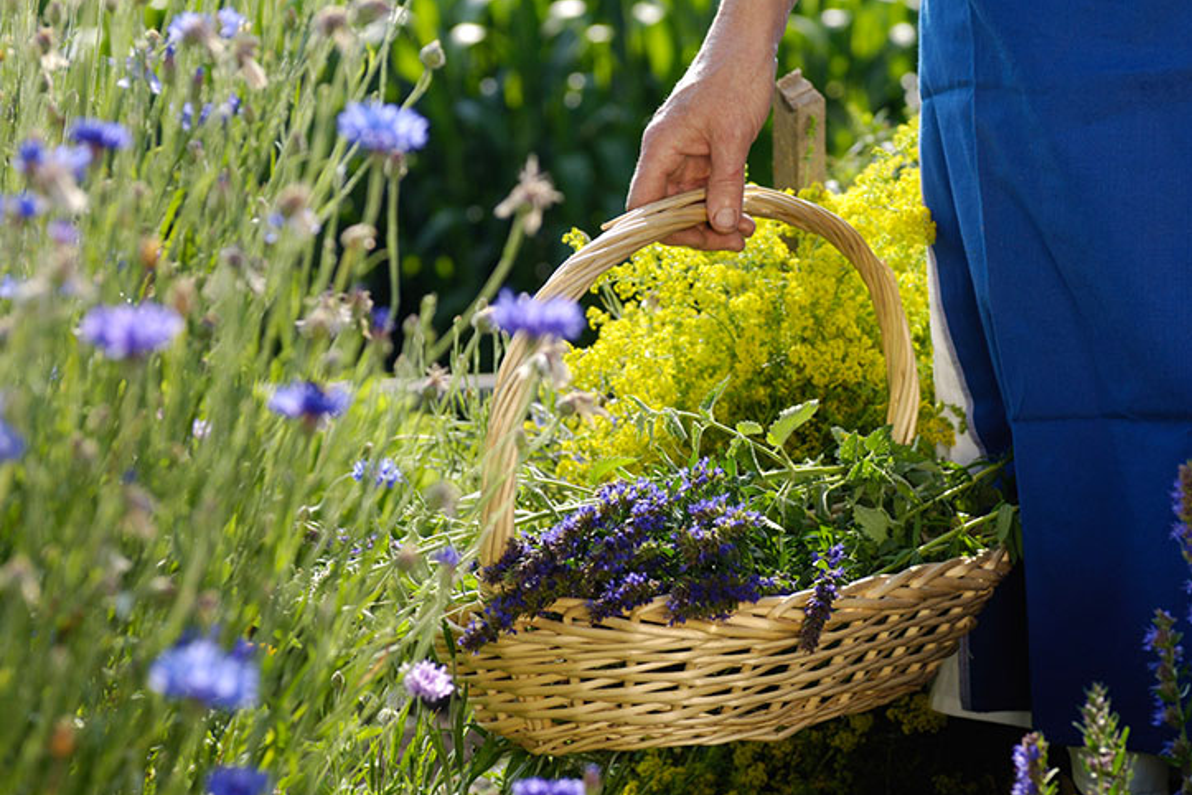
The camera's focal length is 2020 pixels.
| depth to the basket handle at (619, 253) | 141.2 centimetres |
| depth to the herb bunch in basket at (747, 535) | 133.9 centimetres |
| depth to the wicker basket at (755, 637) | 130.2 centimetres |
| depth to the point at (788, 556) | 136.7 centimetres |
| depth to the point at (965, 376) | 153.3 centimetres |
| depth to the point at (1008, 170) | 140.5 centimetres |
